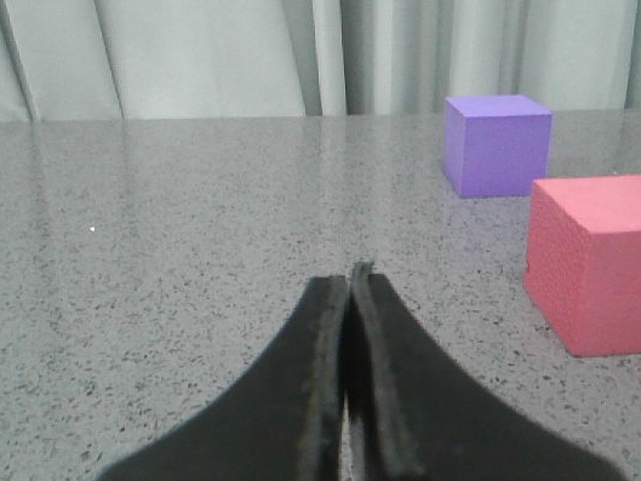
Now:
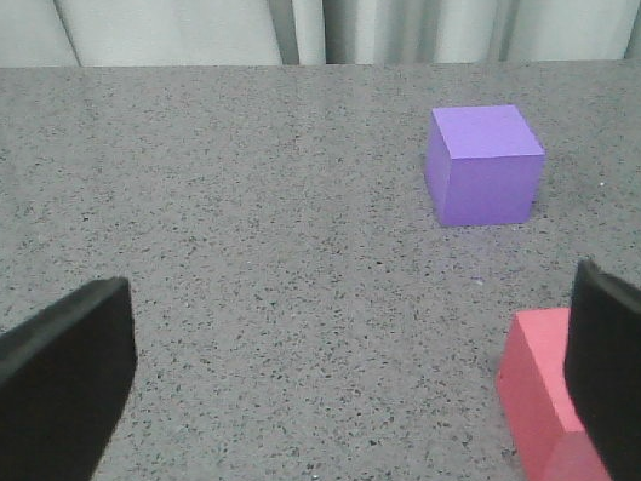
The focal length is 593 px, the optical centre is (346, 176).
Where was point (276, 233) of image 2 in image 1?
[302, 202]
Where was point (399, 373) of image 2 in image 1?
[424, 280]
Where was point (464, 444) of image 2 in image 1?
[495, 323]
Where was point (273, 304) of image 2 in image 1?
[300, 242]
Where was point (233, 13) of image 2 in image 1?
[264, 68]
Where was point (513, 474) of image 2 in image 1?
[548, 342]
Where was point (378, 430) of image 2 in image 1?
hidden
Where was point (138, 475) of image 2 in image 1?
[161, 343]
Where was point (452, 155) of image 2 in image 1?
[466, 115]
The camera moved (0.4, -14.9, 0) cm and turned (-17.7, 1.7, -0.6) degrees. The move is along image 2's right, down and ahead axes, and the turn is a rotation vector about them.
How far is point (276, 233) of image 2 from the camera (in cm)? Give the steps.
Match in image 1: (302, 202)
Lens distortion: small
With the camera's turn undone = (302, 202) rotated by (17.7, -1.7, 0.6) degrees = (283, 14)
Disparity in y = 14 - 233 = -219 px
Pixels from centre = 14 - 176 = -162 px
Depth = (focal length · move down - pixels from centre · move ahead) / disparity = (593 · (-14.9) - (-162) · 0) / (-219) = (-8835.7 - 0) / (-219) = -8835.7 / (-219) = 40.3 cm
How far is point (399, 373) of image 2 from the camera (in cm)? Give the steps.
Match in image 1: (424, 280)
Lens distortion: small
With the camera's turn undone = (424, 280) rotated by (17.7, -1.7, 0.6) degrees = (405, 96)
Disparity in y = 96 - 373 = -277 px
Pixels from centre = 96 - 176 = -80 px
Depth = (focal length · move down - pixels from centre · move ahead) / disparity = (593 · (-14.9) - (-80) · 0) / (-277) = (-8835.7 - 0) / (-277) = -8835.7 / (-277) = 31.9 cm
